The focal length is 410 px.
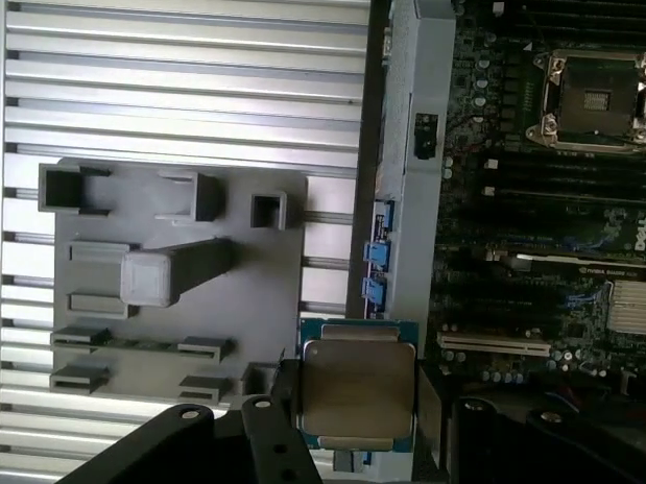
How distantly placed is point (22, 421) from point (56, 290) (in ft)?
0.442

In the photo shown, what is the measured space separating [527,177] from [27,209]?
429mm

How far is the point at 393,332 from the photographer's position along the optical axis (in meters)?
0.159

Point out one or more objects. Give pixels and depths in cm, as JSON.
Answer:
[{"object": "cpu", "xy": [357, 388], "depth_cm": 15.6}]

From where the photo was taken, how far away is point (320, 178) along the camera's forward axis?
0.355 m

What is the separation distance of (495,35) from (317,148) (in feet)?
0.532

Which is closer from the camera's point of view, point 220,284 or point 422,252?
point 422,252

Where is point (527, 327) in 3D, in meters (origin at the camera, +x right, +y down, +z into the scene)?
(0.167, 0.070, 0.333)

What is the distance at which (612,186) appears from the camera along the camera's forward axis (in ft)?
1.056

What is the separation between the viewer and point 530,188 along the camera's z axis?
0.322 meters

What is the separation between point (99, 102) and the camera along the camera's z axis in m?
0.361

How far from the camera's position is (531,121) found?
322mm

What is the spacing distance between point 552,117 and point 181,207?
0.311m

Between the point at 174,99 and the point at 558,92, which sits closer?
the point at 558,92

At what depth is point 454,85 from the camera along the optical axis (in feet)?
1.063

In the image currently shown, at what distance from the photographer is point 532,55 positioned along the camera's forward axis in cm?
31.9

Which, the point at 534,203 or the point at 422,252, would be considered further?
the point at 534,203

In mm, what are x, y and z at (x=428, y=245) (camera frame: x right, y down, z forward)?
(47, 2, 182)
